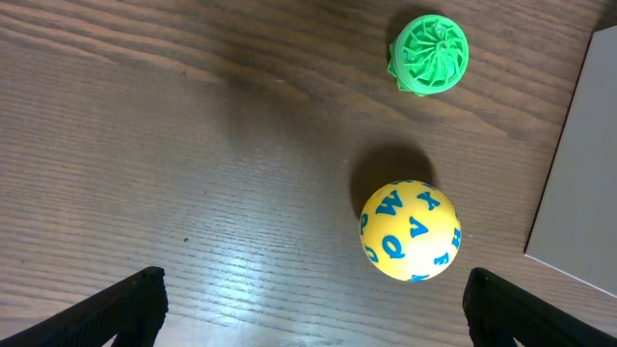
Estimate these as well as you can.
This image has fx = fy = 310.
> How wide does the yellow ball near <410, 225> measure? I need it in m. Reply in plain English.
0.061 metres
